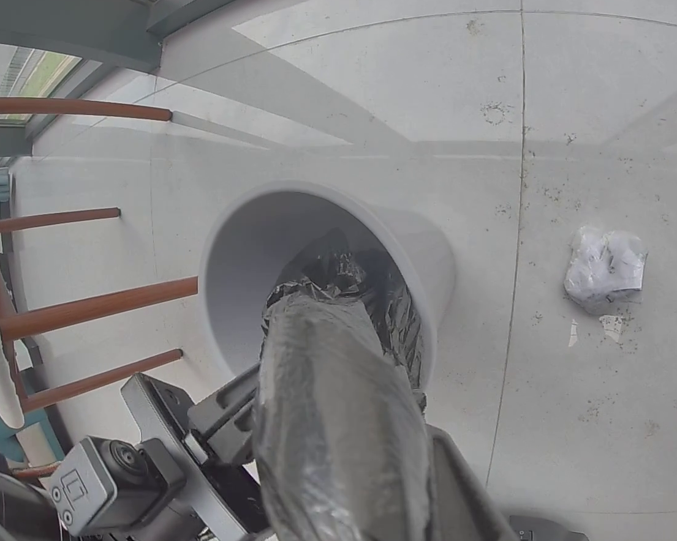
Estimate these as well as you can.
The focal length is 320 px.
Please tell me the depth of point <511, 358> as seen from the camera.
A) 395 mm B) 236 mm C) 1106 mm D) 661 mm
=> A
For this image, determine the depth of point <347, 57>.
A) 437 mm B) 799 mm C) 240 mm
=> A
how far away is point <172, 447> from the camera in this shot
A) 311 mm B) 149 mm
=> B
What depth would a depth sensor at the camera report for point <269, 49>?
A) 4745 mm B) 1069 mm C) 2252 mm D) 507 mm
=> D
Point <219, 81> is how far from the camera?
A) 304 mm B) 161 mm C) 575 mm D) 85 mm
=> C
From where this photo was taken, how far away is point <157, 219>?
A) 253 mm B) 1270 mm C) 742 mm D) 433 mm
=> C
camera to point <435, 87> distance pls
A) 672 mm B) 382 mm
=> B
distance point <435, 87> and point <347, 57>
A) 489 mm B) 154 mm C) 274 mm
=> B
